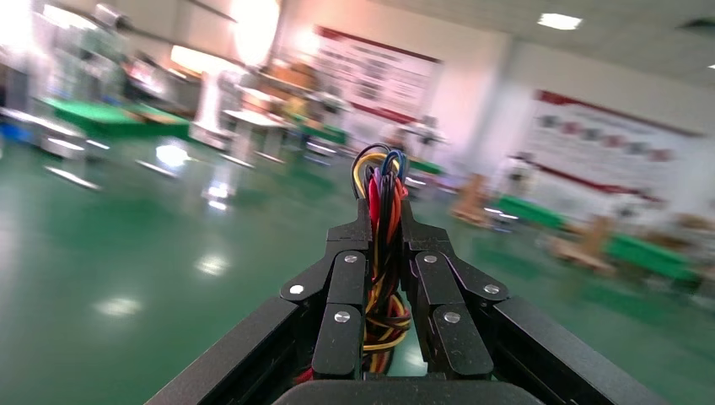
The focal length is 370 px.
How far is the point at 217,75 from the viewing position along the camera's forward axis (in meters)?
4.73
